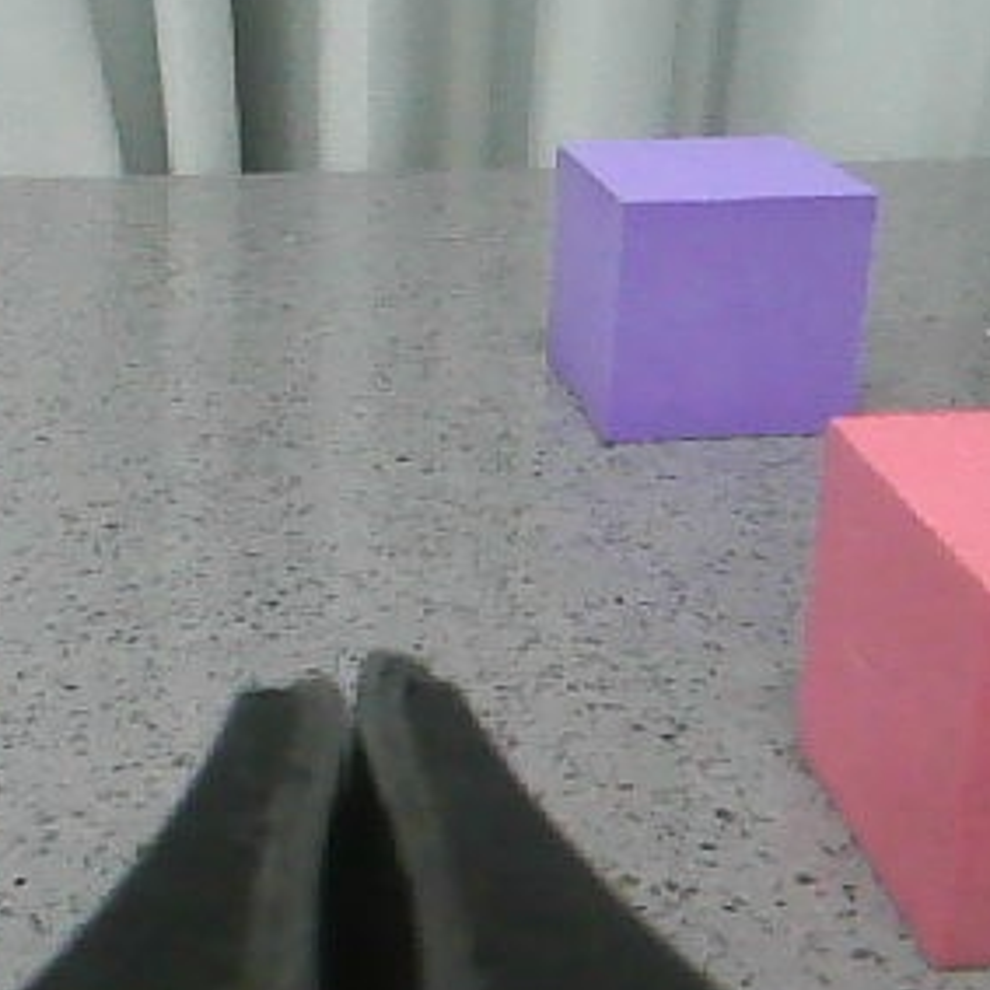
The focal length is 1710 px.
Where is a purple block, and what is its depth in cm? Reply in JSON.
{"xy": [708, 274], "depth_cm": 39.6}
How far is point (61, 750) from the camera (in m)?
0.29
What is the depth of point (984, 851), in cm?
23.1
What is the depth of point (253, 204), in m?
0.61
